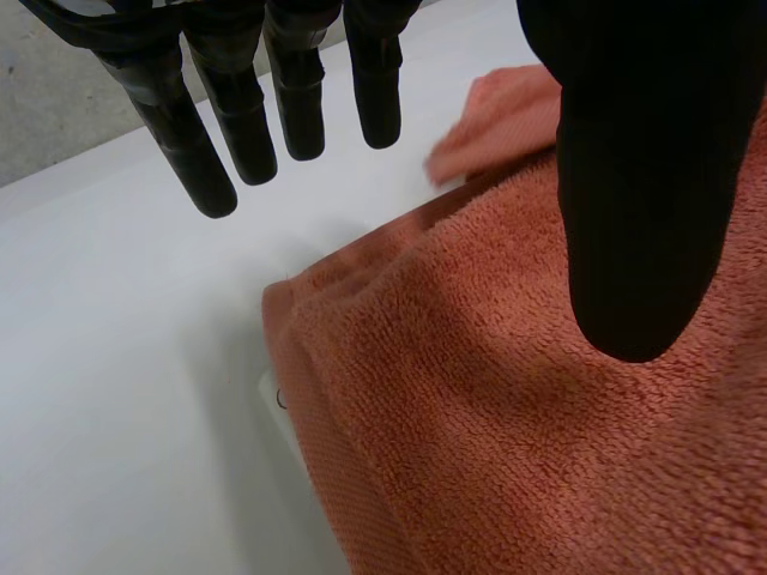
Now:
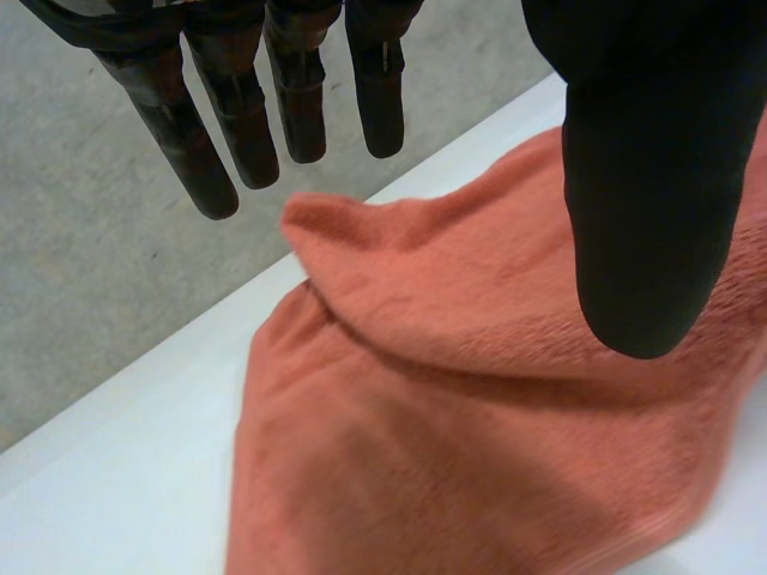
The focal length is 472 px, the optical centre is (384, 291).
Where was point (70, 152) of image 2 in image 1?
out of view
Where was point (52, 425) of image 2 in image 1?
out of view
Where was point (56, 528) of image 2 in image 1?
out of view
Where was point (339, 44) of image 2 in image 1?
out of view
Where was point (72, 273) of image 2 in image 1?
out of view
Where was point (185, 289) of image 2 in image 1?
[53, 122]
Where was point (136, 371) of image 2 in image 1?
out of view
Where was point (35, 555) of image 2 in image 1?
out of view
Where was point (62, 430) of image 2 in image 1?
out of view
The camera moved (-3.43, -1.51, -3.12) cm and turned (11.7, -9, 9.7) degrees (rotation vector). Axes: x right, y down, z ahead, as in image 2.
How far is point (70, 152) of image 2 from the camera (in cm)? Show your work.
Same point in image 1: out of view, so can't triangulate
Estimated depth ~ 55.8 cm
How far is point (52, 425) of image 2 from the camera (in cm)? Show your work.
Same point in image 1: out of view, so can't triangulate
Estimated depth ~ 56.0 cm
